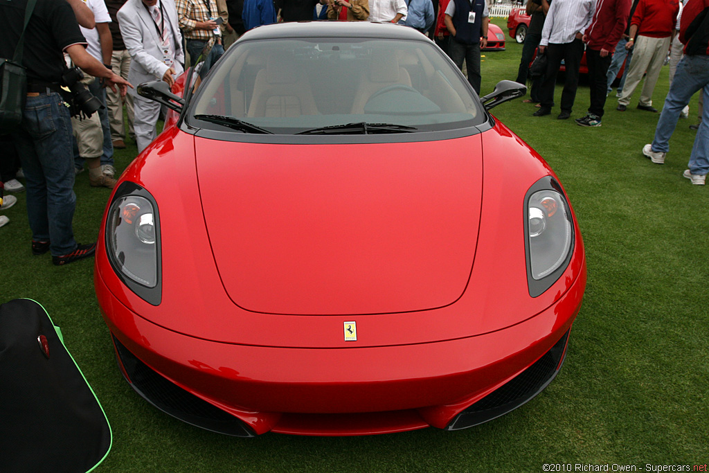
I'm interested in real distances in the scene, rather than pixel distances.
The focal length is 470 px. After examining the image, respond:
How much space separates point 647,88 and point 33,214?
790 cm

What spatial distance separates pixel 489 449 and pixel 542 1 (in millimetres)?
7393

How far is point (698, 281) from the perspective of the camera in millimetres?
2723

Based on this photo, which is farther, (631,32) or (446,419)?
(631,32)

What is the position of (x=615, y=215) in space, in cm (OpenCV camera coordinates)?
(199, -16, 361)

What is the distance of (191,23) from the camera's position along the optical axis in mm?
5145

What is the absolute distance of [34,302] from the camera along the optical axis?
1.86 meters

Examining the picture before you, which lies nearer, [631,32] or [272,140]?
[272,140]

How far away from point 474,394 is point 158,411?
119 cm

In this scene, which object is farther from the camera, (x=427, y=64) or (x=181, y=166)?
(x=427, y=64)

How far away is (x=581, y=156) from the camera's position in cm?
508

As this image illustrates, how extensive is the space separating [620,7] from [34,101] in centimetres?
629

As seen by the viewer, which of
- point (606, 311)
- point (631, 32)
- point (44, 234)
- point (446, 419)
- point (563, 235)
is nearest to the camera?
point (446, 419)

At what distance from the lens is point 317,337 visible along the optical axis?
138cm

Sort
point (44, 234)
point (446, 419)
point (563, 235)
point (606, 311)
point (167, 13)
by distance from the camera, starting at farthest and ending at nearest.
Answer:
point (167, 13)
point (44, 234)
point (606, 311)
point (563, 235)
point (446, 419)

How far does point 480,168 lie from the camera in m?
1.93

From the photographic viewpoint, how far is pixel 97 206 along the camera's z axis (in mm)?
3783

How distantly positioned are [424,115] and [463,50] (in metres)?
5.35

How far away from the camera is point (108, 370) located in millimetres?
2025

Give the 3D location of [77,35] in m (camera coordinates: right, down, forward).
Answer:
(-1.50, -1.09, 2.55)

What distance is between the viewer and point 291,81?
2.41 metres

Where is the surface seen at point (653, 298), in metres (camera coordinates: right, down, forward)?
(1.62, 0.33, 2.55)

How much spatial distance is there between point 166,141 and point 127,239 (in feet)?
2.11
